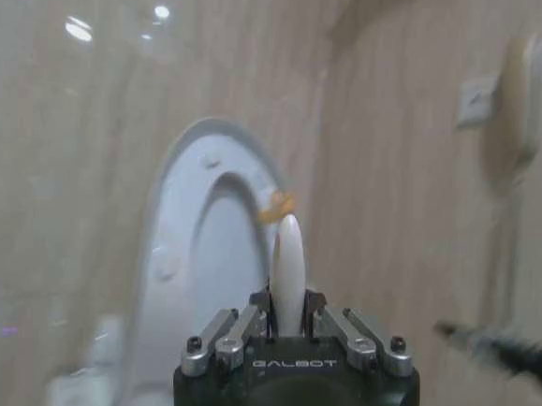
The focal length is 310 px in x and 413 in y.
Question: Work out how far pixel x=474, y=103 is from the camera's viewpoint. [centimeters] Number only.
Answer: 77.0

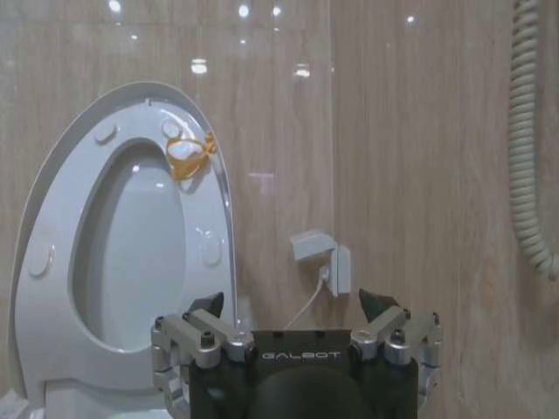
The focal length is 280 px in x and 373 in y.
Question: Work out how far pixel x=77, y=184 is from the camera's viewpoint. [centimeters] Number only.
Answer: 53.7

